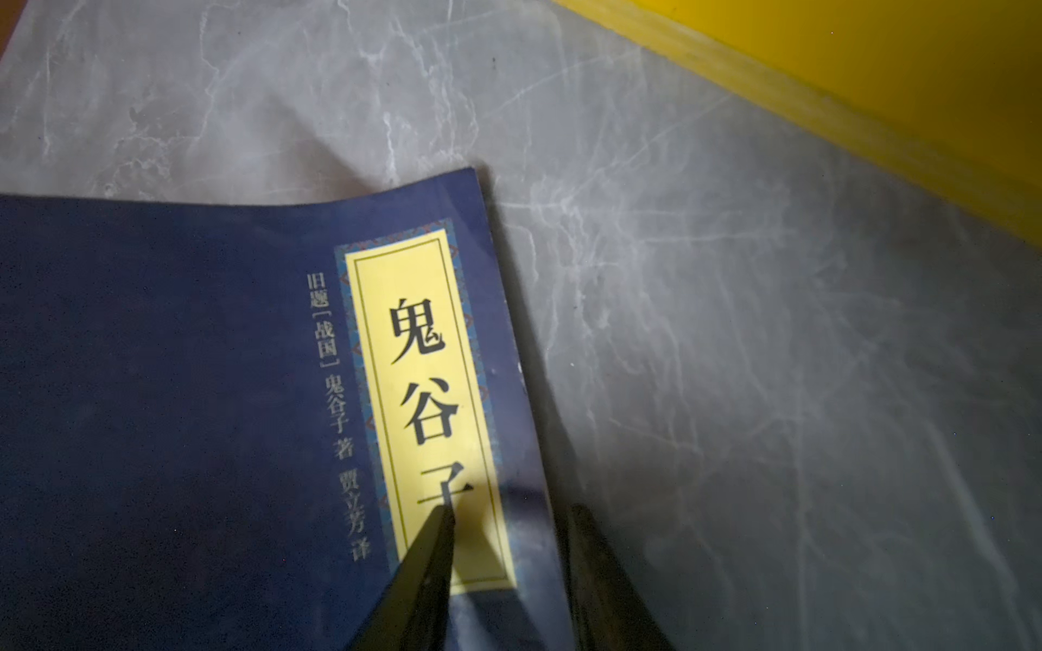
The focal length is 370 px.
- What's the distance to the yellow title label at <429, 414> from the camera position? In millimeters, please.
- 98 mm
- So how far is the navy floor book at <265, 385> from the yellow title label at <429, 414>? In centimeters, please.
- 4.3 cm
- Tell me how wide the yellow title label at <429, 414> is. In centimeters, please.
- 3.0 cm
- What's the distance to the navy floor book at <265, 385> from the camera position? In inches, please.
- 3.8 in
